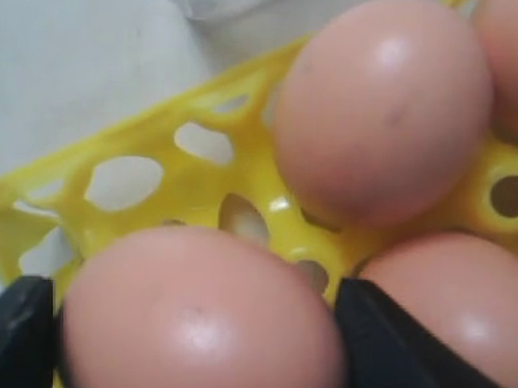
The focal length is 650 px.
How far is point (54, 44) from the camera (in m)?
0.195
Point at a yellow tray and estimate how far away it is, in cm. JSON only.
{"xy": [7, 211], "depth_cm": 17.7}
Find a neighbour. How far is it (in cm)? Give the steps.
Position in the image: (383, 111)
Edge pixels: (307, 212), (456, 13)
Size in pixels = √((456 - 307)² + (212 - 13)²) = 249 px
Physical size ≈ 5.0 cm
Depth = focal length × physical size / size in pixels = 650 × 5.0 / 249 = 13.1 cm
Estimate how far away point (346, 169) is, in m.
0.126
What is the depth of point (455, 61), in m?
0.122
